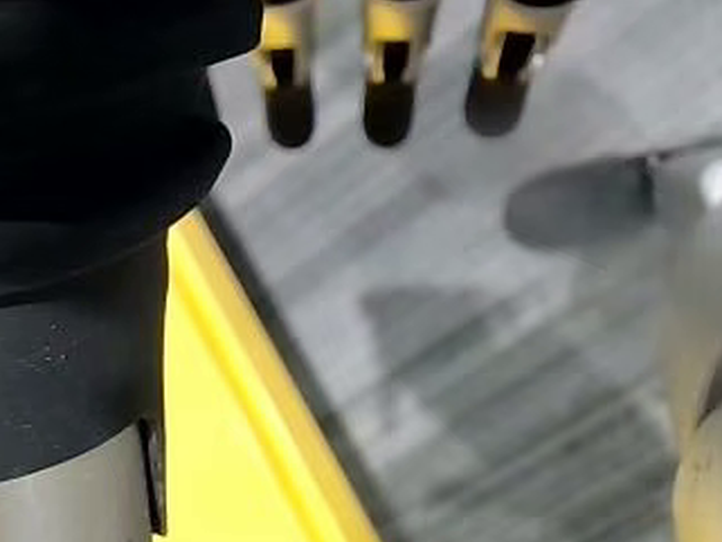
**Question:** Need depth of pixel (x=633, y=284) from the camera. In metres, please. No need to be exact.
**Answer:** Roughly 0.53 m.

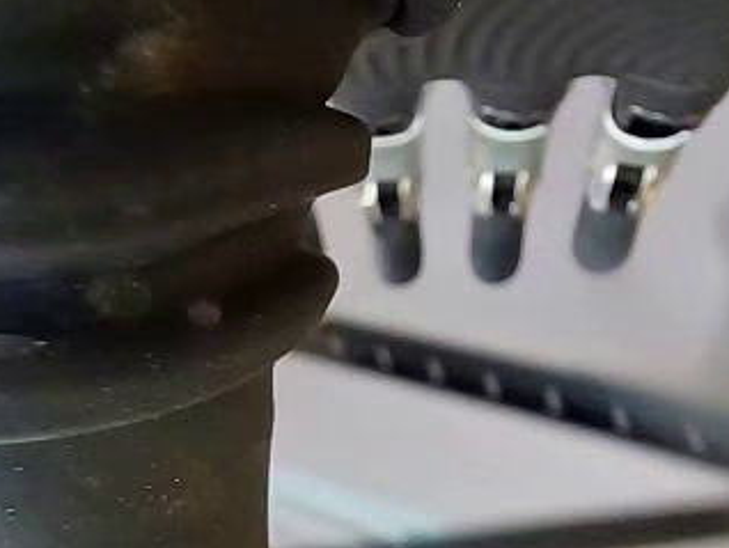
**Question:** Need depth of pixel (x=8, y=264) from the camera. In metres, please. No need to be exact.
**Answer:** Roughly 0.05 m.

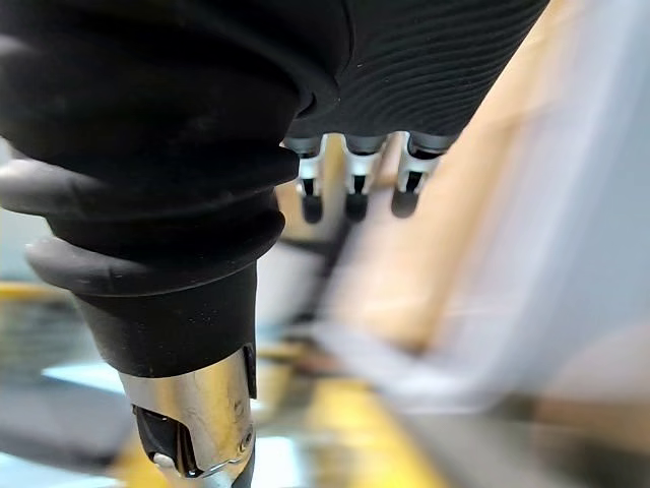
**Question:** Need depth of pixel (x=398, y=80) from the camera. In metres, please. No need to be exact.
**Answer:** Roughly 0.07 m.

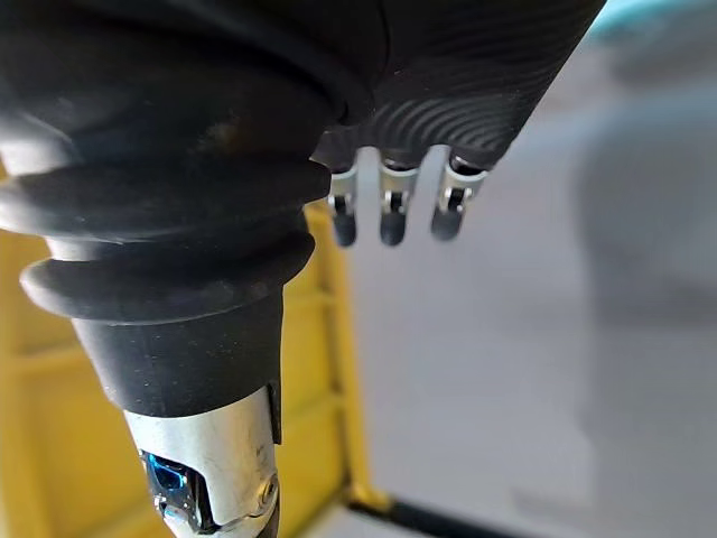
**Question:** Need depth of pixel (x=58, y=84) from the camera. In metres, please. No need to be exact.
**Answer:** Roughly 0.04 m.

